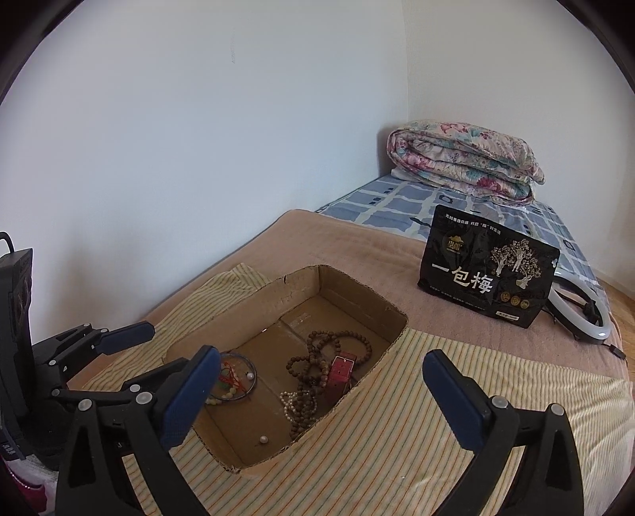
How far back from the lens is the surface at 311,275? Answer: 36.4 cm
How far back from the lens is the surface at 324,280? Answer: 37.1 cm
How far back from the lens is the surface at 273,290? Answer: 33.3 cm
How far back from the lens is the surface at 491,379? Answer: 24.6 cm
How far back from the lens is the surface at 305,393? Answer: 25.6 cm
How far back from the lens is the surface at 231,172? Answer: 46.0 cm
